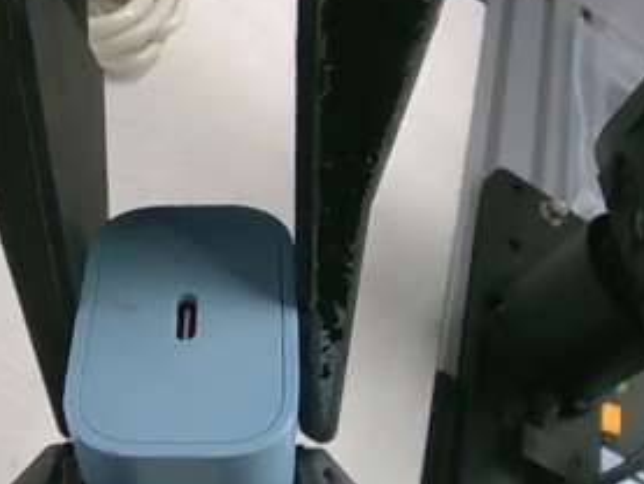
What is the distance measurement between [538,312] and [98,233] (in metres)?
0.304

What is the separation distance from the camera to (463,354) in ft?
1.399

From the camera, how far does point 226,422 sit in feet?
0.384

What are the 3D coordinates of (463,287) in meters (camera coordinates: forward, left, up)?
(0.451, -0.061, -0.021)

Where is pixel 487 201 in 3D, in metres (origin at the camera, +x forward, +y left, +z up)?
(0.493, -0.076, 0.018)

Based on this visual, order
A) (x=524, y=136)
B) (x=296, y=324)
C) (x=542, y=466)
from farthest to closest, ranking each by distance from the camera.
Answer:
(x=524, y=136) > (x=542, y=466) > (x=296, y=324)

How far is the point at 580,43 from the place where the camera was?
0.665m

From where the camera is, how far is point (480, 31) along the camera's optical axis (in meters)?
0.601

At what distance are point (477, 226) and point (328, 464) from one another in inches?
14.12

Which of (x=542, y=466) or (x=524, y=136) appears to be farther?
(x=524, y=136)

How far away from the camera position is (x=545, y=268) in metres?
0.423

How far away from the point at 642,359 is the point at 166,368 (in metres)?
0.316

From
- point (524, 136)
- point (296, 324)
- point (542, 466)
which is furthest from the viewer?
point (524, 136)

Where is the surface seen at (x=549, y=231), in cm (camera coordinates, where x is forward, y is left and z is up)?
(50.3, -10.8, 0.4)

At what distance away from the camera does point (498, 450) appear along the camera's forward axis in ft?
1.312

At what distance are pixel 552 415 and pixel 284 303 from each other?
1.026 ft

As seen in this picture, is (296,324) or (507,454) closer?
(296,324)

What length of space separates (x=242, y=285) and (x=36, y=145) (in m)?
0.033

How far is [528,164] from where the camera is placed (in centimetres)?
54.9

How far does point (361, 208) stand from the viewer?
4.90 inches

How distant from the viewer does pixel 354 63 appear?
0.379ft
